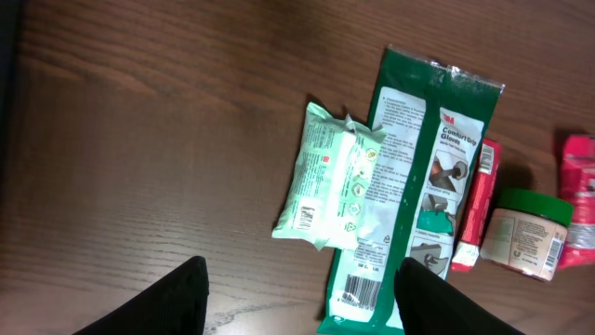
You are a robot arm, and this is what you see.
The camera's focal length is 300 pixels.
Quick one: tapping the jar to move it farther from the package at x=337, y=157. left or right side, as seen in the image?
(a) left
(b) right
a
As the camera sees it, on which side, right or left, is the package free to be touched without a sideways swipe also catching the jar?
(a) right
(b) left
b
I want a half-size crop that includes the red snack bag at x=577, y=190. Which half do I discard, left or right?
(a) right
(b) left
b
